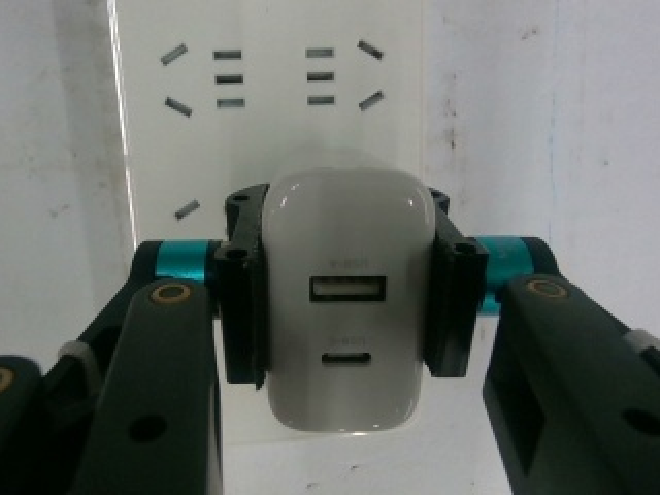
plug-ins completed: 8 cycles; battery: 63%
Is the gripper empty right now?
No, it's holding something.

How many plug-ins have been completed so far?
8 cycles

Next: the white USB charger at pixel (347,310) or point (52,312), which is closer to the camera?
Should be the white USB charger at pixel (347,310).

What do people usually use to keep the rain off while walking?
An umbrella

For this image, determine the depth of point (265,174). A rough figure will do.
13 centimetres.

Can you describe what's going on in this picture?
A black gripper with teal parts is holding a white charger with two ports on its face. Behind it is a pale panel with power socket slots, set against a scuffed, whitish surface.

